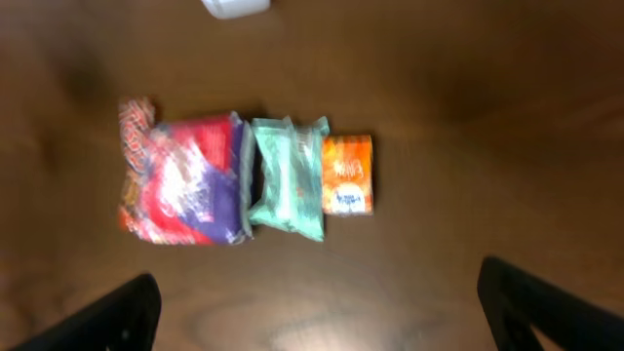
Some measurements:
Query: Tool tip moves 0.1 m along its heading. Still short of the small orange box at (347, 150) afterwards?
Result: yes
Query: After going 0.1 m forward, am I still short of the teal packet at (287, 210)?
Result: yes
Query: State the lateral offset of the small orange box at (347, 150) with respect to the gripper tips. Use meters. No need to be exact. Reply in plain English.
Result: Close to 0.04 m right.
Query: Relative to where the hand is now, is the teal packet at (287, 210) left or right? Reply in plain English.
Result: That's left.
